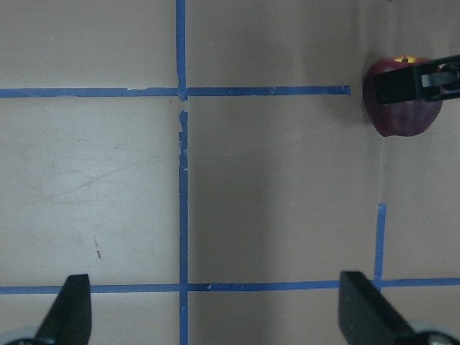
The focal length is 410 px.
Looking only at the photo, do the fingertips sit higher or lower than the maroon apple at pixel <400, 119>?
lower
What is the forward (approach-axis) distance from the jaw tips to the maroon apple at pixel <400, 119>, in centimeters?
26.9 centimeters
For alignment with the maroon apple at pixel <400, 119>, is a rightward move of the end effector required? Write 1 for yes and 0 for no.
1
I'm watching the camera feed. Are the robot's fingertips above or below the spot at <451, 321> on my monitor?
above
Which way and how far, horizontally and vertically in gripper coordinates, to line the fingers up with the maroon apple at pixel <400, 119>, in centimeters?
21.2 centimeters right, then 4.3 centimeters up
